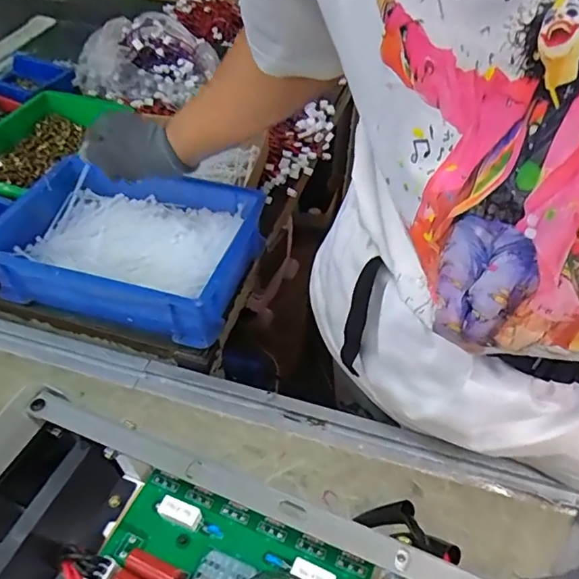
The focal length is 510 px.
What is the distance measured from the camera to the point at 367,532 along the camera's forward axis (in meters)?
0.242

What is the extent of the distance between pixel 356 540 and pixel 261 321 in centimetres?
84.4

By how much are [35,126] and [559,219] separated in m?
0.840

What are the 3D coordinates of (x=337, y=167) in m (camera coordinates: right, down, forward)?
(0.115, -0.291, 1.211)

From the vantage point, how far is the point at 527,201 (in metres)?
0.234

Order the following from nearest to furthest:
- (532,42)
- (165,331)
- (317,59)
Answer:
(532,42), (317,59), (165,331)

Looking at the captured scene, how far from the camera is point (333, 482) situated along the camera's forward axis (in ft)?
1.612

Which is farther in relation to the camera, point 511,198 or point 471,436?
point 471,436

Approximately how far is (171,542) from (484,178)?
249 mm

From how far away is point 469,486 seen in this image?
1.583 feet

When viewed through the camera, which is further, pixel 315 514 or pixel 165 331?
pixel 165 331

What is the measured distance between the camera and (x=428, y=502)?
0.477 meters

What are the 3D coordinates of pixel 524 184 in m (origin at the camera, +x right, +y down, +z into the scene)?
(0.108, -0.048, 0.231)

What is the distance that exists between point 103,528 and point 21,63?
977 mm

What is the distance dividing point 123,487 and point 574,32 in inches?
12.57

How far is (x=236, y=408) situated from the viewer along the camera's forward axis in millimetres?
543

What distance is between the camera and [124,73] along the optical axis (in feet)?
3.042

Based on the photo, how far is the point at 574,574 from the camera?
18.7 cm

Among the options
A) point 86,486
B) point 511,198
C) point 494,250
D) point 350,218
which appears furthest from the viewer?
point 350,218

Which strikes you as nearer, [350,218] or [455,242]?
[455,242]

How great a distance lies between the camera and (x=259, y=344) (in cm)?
107.1

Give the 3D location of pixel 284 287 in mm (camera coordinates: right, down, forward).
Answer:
(-11, -4, 1124)

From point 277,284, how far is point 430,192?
0.846 metres
